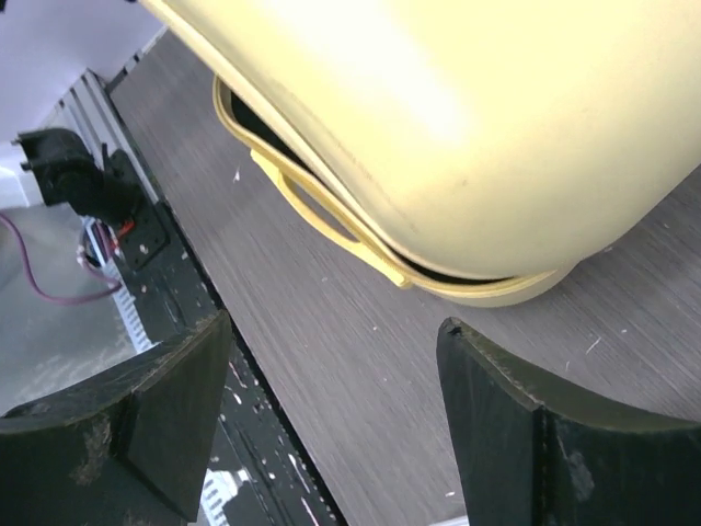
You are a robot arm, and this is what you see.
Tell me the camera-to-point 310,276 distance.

Roughly 51.0cm

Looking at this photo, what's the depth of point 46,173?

Roughly 51.5cm

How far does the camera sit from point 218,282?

Roughly 56.2cm

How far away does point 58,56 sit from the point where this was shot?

Roughly 76.2cm

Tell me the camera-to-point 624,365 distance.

Roughly 36.9cm

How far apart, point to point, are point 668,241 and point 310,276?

Roughly 32.5cm

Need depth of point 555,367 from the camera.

Roughly 38.9cm

